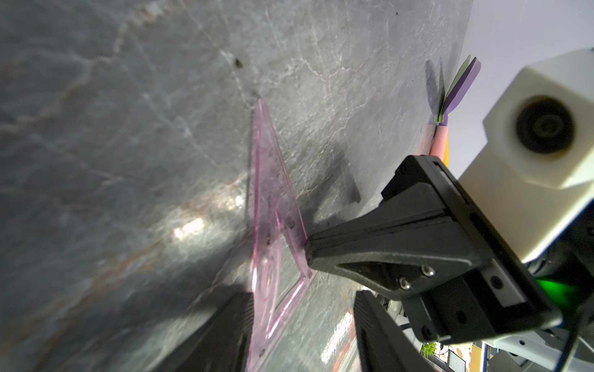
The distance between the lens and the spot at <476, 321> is 101 mm.
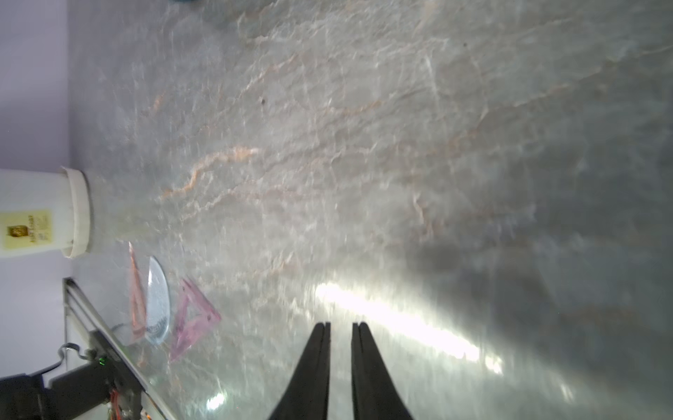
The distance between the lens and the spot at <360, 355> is 77 mm.
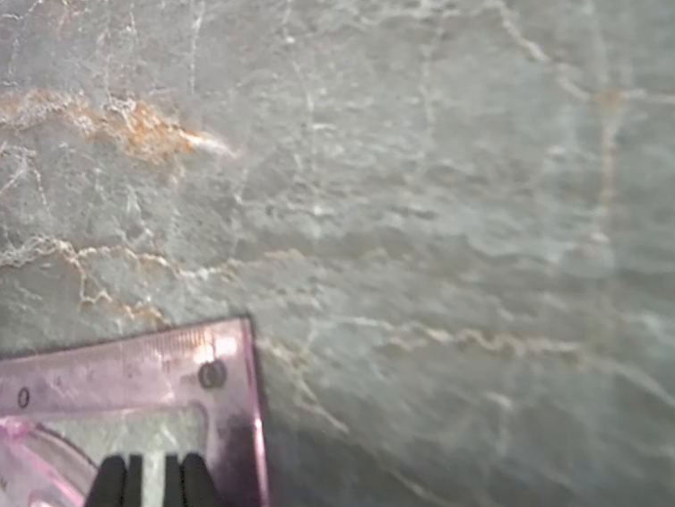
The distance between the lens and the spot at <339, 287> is 100 mm.
